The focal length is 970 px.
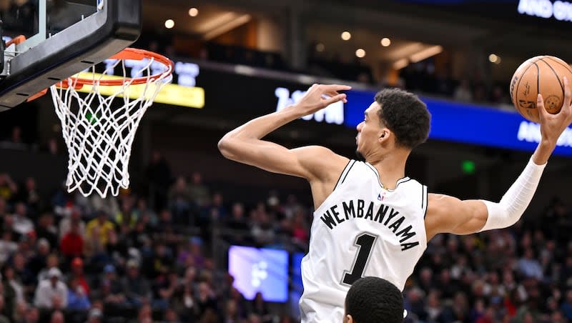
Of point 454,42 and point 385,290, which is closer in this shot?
point 385,290

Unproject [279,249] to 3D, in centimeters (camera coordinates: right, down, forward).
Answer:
(-9, 131, 1452)

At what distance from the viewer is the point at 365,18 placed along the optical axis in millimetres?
22266

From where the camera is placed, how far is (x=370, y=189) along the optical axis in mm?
3725

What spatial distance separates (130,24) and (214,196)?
512 inches

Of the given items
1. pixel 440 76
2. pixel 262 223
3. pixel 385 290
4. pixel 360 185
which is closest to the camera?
pixel 385 290

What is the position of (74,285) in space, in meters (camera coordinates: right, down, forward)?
(-2.51, 1.47, 11.54)

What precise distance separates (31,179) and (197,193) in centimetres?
339

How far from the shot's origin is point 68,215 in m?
13.5

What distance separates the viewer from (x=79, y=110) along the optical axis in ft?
17.5

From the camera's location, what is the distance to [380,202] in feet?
12.2

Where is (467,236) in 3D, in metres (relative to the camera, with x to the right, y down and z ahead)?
(3.46, 1.43, 18.56)

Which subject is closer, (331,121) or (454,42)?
(331,121)

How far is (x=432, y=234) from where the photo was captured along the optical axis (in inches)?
154

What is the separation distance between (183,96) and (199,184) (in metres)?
2.64

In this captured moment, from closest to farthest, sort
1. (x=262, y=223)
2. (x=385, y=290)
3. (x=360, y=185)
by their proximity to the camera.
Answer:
1. (x=385, y=290)
2. (x=360, y=185)
3. (x=262, y=223)

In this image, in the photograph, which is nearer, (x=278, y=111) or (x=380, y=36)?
(x=278, y=111)

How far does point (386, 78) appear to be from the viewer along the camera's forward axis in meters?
24.5

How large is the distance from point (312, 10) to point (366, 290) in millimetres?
19043

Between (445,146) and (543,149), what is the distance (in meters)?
18.8

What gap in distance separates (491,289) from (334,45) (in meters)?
8.72

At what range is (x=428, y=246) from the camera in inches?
703

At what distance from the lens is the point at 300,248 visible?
14.9 meters
